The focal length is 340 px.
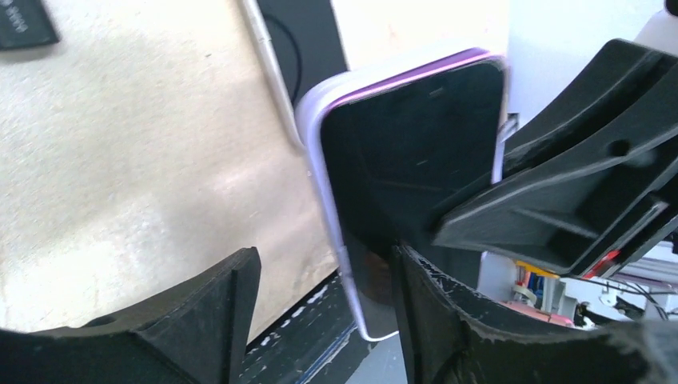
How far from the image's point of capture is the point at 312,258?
0.958ft

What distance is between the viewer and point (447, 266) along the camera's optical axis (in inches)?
6.49

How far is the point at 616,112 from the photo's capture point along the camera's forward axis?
149mm

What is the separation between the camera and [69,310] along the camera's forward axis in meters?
0.164

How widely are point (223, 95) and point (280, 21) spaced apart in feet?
0.203

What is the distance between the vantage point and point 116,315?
0.250ft

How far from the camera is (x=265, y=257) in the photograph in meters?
0.253

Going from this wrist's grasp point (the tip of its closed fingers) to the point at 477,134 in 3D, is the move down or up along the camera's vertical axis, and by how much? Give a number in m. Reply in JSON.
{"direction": "up", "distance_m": 0.047}

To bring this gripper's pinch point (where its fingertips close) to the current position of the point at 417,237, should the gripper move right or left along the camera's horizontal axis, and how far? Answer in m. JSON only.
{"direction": "right", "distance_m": 0.039}

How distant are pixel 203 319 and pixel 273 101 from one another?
0.586 feet

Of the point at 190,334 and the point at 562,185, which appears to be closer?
the point at 190,334

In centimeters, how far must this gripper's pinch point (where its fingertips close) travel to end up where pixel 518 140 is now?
10.1

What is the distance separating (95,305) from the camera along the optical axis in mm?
172

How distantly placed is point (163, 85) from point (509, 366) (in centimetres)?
19.9

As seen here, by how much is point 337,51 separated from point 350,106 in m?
0.187

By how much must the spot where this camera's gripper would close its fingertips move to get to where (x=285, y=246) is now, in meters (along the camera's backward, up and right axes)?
(-0.118, -0.014, -0.038)

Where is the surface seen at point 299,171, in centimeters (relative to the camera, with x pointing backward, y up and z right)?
(-26.8, 1.8, -3.5)

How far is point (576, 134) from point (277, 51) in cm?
17.6

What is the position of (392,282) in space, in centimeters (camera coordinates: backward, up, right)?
(-15.5, -3.9, 2.2)

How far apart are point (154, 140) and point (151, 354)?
5.79 inches

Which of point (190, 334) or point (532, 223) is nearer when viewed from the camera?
point (190, 334)

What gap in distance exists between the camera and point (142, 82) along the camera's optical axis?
17.5 centimetres

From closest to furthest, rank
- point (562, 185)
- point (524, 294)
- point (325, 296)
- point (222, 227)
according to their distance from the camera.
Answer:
point (562, 185), point (222, 227), point (325, 296), point (524, 294)

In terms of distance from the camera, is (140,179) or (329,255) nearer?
(140,179)

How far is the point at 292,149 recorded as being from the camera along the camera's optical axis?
25.9 centimetres

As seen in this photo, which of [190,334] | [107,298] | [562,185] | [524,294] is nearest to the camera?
[190,334]

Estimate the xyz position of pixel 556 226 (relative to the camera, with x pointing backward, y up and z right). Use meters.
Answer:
(-0.166, -0.015, 0.103)
